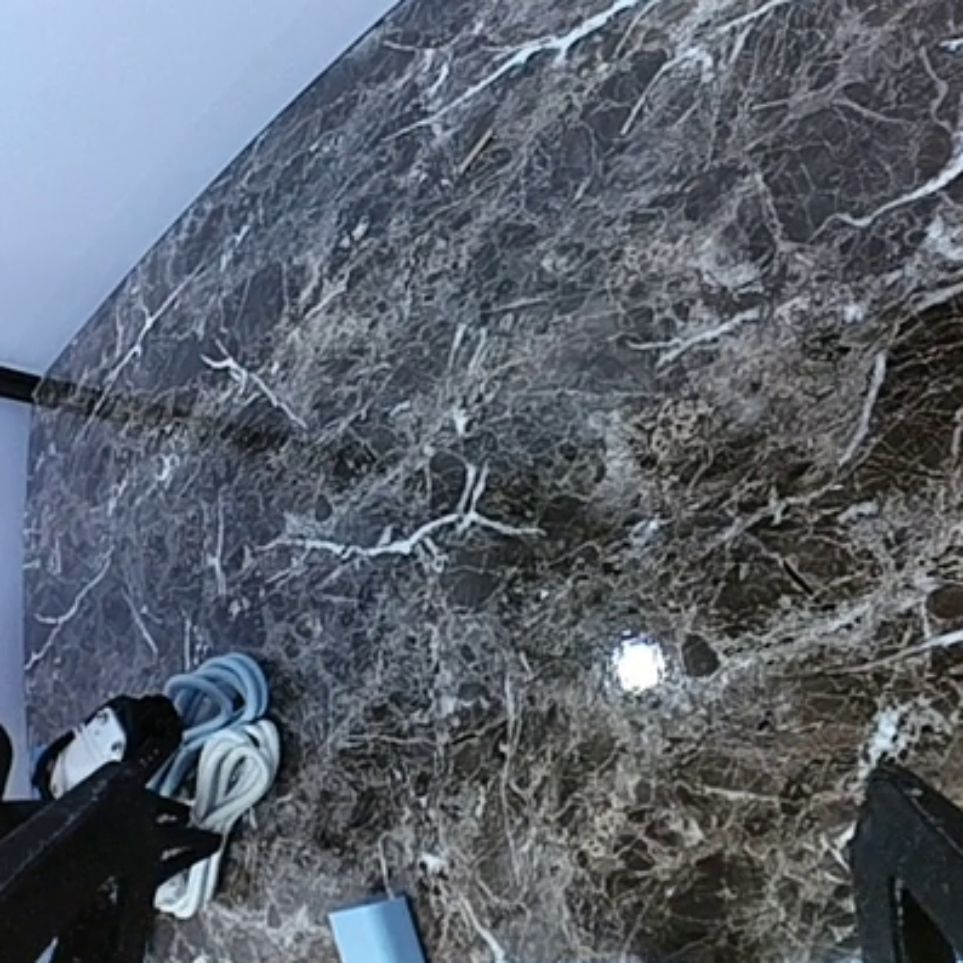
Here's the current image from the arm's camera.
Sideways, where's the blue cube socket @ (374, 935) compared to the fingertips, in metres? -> left 0.064
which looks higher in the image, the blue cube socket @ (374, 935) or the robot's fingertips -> the robot's fingertips
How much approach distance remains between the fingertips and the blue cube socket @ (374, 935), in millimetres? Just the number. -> 134
